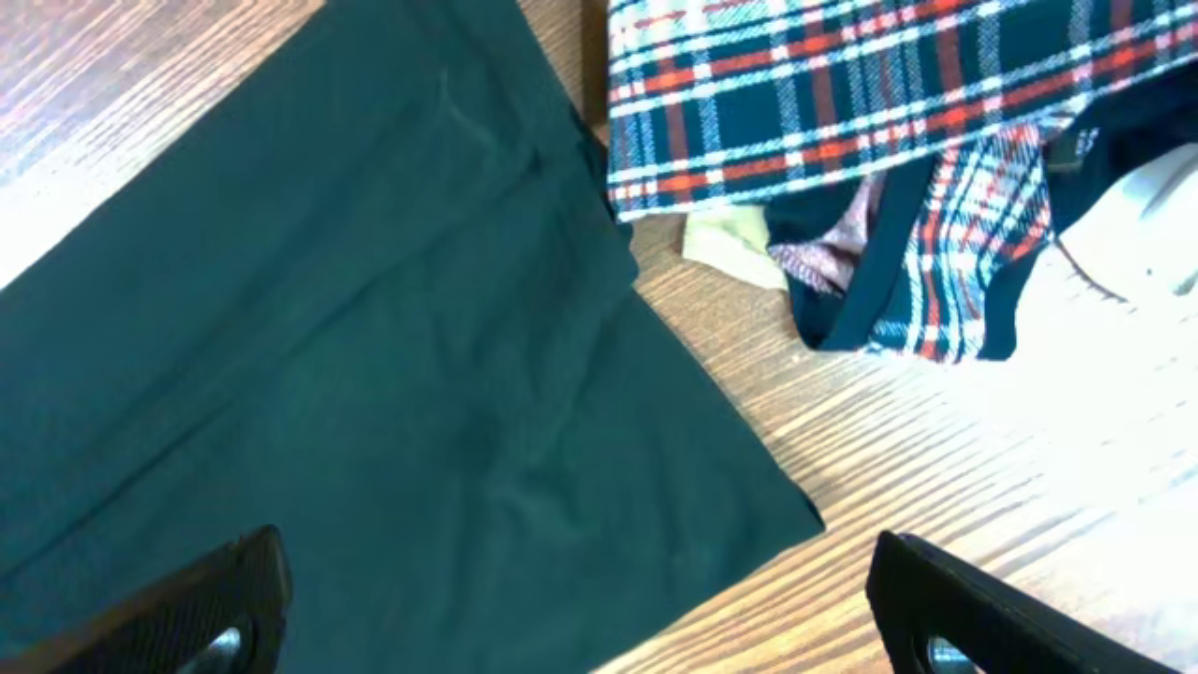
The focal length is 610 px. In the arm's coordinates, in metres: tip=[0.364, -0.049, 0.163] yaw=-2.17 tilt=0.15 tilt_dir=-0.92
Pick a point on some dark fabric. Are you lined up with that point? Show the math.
Dark fabric: at (339, 349)
Spot straight below the gripper: (575, 303)
Error right in the picture ≈ -0.102 m
Error up in the picture ≈ -0.020 m
Picture right, in the arm's axes = (cos(yaw), sin(yaw)) = (cos(-2.17), sin(-2.17)) = (-0.564, -0.826)
Picture up, in the arm's axes = (-sin(yaw), cos(yaw)) = (0.826, -0.564)
Move = error right · picture right + error up · picture up = -0.102 · (-0.564, -0.826) + (-0.020) · (0.826, -0.564) = (0.041, 0.096) m
Target = tip + move = (0.364, -0.049) + (0.041, 0.096) = (0.405, 0.047) m
Distance to move = √(0.041² + 0.096²) = 0.104 m
Lined up (within 0.02 m)? 0.104 ≥ 0.02, so no
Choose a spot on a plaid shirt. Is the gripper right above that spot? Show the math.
Plaid shirt: at (783, 94)
Spot straight below the gripper: (575, 303)
Error right in the picture ≈ 0.069 m
Error up in the picture ≈ 0.081 m
Picture right, in the arm's axes = (cos(yaw), sin(yaw)) = (cos(-2.17), sin(-2.17)) = (-0.564, -0.826)
Picture up, in the arm's axes = (-sin(yaw), cos(yaw)) = (0.826, -0.564)
Move = error right · picture right + error up · picture up = 0.069 · (-0.564, -0.826) + 0.081 · (0.826, -0.564) = (0.028, -0.103) m
Target = tip + move = (0.364, -0.049) + (0.028, -0.103) = (0.392, -0.152) m
Distance to move = √(0.028² + (-0.103)²) = 0.107 m
Lined up (within 0.02 m)? 0.107 ≥ 0.02, so no
